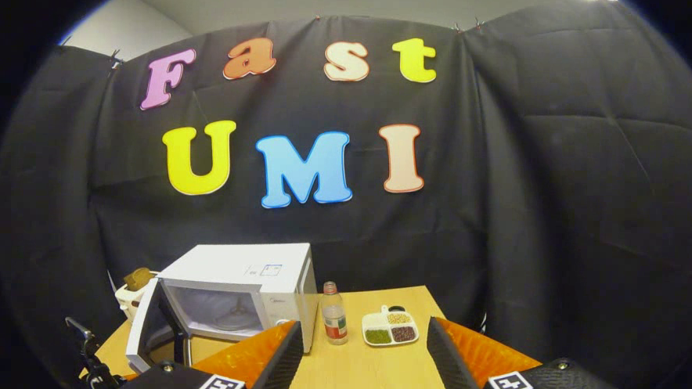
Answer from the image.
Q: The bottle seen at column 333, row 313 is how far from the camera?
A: About 53.9 cm
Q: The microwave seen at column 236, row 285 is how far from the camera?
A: About 50.4 cm
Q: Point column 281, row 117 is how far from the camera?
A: About 85.7 cm
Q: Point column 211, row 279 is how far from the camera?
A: About 51.7 cm
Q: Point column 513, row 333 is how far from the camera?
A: About 58.8 cm
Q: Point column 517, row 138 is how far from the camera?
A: About 72.6 cm
